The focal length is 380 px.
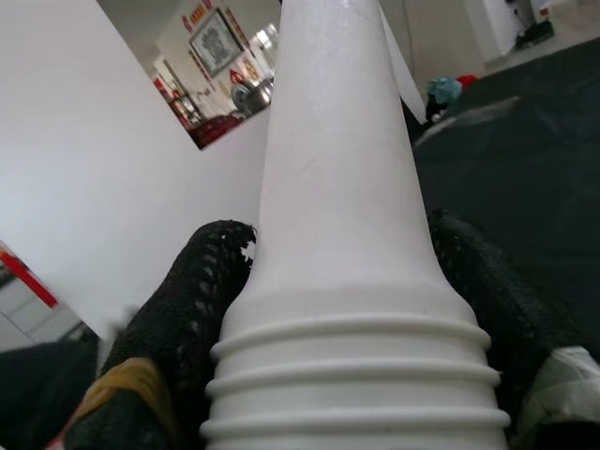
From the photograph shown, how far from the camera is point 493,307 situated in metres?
0.063

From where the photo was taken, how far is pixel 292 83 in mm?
84

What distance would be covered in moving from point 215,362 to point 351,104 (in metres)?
0.056

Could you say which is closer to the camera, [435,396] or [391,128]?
[435,396]

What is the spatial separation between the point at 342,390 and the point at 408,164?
4.6 cm

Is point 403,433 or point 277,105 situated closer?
point 403,433

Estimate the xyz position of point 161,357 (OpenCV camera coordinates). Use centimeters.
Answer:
(-2.2, 2.1, 5.8)

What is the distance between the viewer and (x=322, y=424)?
0.052m

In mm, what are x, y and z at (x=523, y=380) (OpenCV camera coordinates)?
(35, 25, 59)

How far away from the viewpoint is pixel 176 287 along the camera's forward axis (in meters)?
0.065

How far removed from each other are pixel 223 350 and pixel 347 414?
0.021 m

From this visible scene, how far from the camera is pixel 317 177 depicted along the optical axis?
70 mm

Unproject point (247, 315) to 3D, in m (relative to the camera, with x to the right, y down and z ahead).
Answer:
(-0.009, 0.015, 0.061)

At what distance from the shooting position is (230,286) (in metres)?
0.073

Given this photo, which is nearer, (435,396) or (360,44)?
(435,396)

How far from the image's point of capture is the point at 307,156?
0.073m

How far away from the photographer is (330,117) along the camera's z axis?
7.6 centimetres

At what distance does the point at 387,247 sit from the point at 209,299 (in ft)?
0.105

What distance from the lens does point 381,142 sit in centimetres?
7.4

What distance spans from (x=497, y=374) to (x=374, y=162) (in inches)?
1.60
